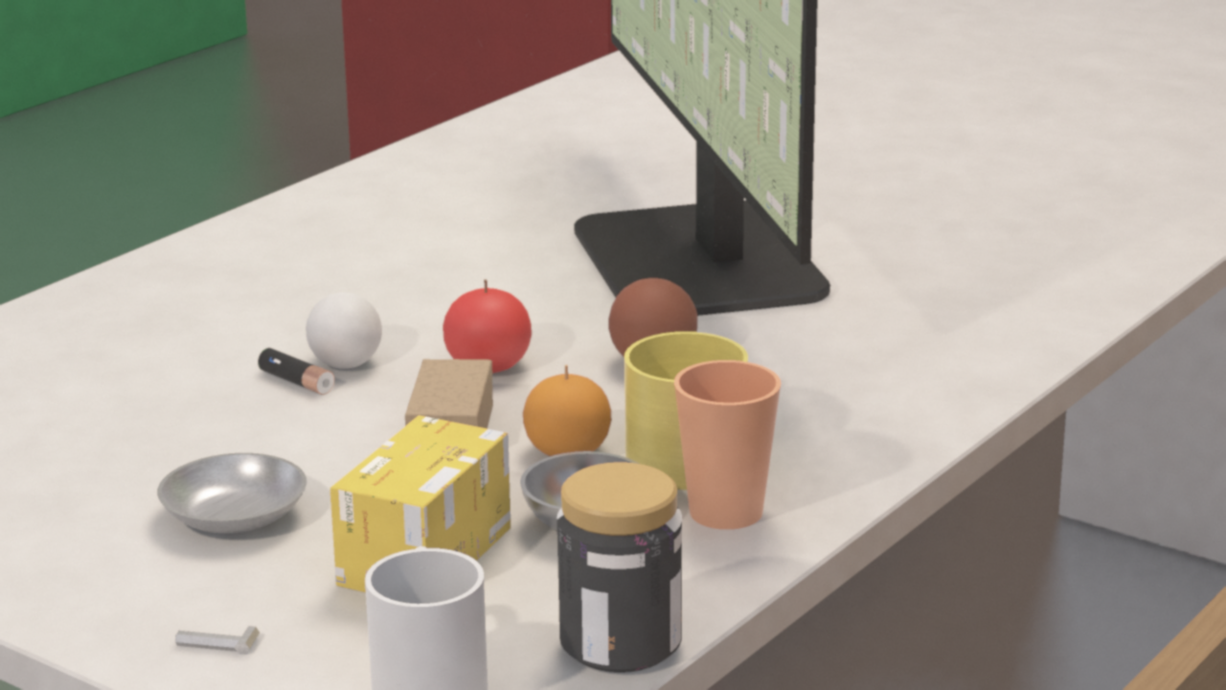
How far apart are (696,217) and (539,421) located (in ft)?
1.364

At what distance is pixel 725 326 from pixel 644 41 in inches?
12.77

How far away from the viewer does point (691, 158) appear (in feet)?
7.302

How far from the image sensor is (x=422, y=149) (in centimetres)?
225.8

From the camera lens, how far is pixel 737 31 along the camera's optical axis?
5.866 ft

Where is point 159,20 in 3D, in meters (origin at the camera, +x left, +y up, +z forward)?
(0.852, 0.609, 4.541)

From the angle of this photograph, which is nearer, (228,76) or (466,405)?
(466,405)

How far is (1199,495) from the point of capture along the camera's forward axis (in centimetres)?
275.3

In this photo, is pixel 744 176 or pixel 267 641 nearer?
pixel 267 641

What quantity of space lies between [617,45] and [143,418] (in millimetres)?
646

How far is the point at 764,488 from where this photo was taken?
61.84 inches

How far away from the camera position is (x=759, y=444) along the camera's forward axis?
154.3 centimetres

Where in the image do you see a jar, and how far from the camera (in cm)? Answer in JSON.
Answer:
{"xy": [620, 567], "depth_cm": 137.3}

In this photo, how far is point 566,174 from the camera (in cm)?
218.9

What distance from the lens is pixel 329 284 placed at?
1.957 metres

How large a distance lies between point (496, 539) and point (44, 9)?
2.998m

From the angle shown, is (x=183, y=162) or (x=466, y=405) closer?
(x=466, y=405)

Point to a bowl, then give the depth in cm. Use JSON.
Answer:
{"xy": [232, 492], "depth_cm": 161.3}

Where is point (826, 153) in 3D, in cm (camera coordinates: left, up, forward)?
(-19.7, 17.7, 223.4)
